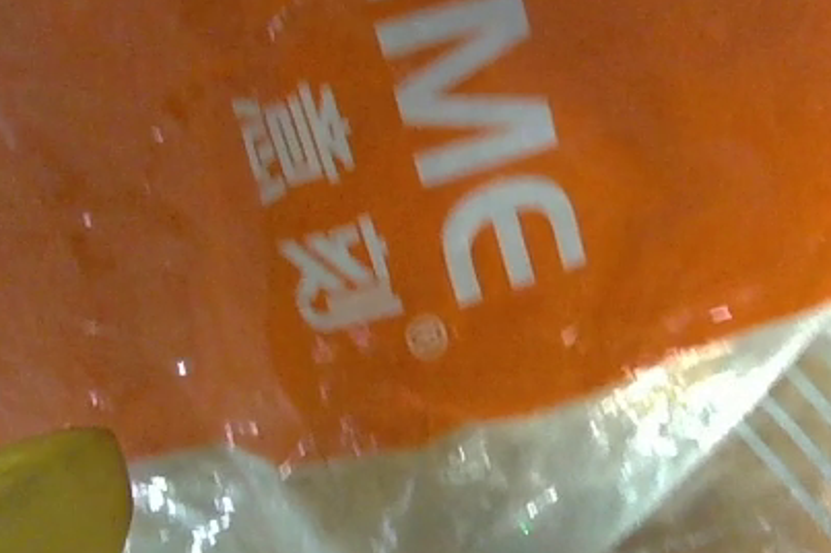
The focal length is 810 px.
Input: Forward gap along the tool axis between gripper tips and the orange bag at 382,54?
Output: 1.1 centimetres.
Input: Please report the left/right offset of the orange bag at 382,54 from the gripper.
Output: 1.5 centimetres to the left.
